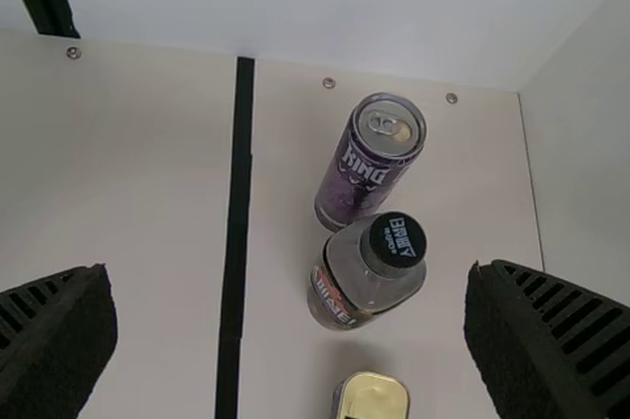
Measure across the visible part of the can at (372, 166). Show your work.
Real size ≈ 5.2 cm
Endpoints: (336, 148), (397, 179)
Apparent size = √((397 − 336)² + (179 − 148)²) = 68 px
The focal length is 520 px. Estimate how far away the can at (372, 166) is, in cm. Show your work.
Distance from the camera = focal length × real size / apparent size = 520 × 5.2 / 68 = 39.8 cm
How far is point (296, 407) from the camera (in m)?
0.436
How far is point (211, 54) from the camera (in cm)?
53.4
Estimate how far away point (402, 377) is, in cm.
46.3
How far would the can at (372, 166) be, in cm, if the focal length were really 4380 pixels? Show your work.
Distance from the camera = focal length × real size / apparent size = 4380 × 5.2 / 68 = 334.9 cm
